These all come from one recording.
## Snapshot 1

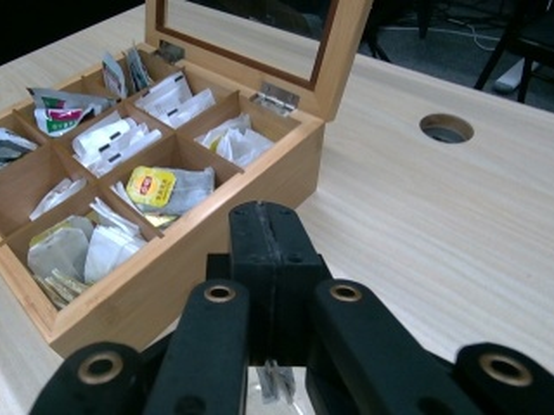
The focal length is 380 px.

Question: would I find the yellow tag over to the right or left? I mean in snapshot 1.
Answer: left

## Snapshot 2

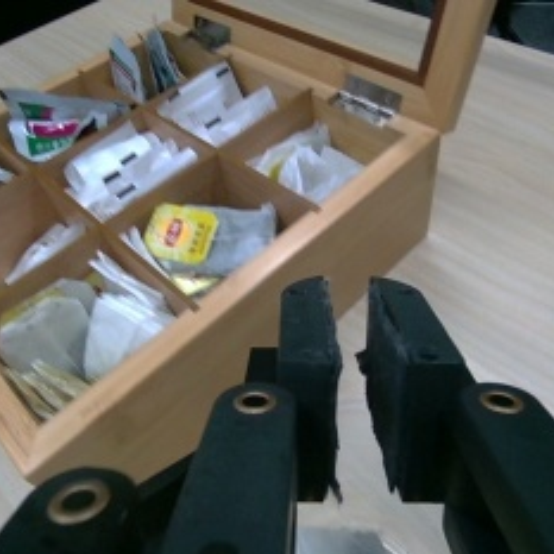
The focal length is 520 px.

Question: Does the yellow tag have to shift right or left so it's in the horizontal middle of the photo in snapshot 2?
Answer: right

